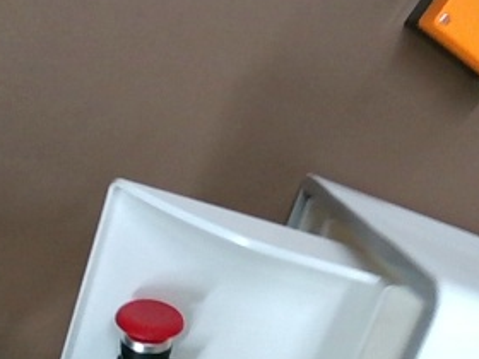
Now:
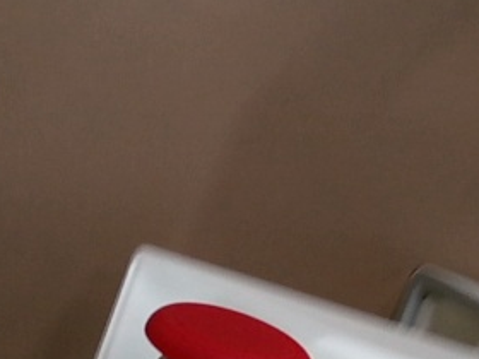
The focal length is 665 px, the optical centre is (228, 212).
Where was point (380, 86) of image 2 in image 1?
[265, 28]
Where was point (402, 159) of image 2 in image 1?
[288, 87]
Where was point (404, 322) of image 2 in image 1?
[295, 218]
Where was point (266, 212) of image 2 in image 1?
[178, 129]
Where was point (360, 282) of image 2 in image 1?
[259, 187]
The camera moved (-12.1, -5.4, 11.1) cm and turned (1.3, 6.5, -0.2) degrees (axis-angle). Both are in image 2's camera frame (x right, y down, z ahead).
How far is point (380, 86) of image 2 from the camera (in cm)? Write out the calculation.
Match in image 1: (265, 28)
Lens distortion: small
Without the rotation = (265, 28) rotated by (-1.3, -6.5, 0.2) degrees = (190, 44)
Parallax in x = 190 - 380 = -190 px
Pixels from centre = 190 - 228 = -38 px
Depth = (focal length * move right - pixels from centre * move ahead) / parallax = (665 * (-12.1) - (-38) * 11.1) / (-190) = (-8046.5 - (-421.8)) / (-190) = -7624.7 / (-190) = 40.1 cm
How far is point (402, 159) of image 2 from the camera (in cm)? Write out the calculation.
Match in image 1: (288, 87)
Lens distortion: small
Without the rotation = (288, 87) rotated by (-1.3, -6.5, 0.2) degrees = (213, 103)
Parallax in x = 213 - 402 = -189 px
Pixels from centre = 213 - 228 = -15 px
Depth = (focal length * move right - pixels from centre * move ahead) / parallax = (665 * (-12.1) - (-15) * 11.1) / (-189) = (-8046.5 - (-166.5)) / (-189) = -7880 / (-189) = 41.7 cm
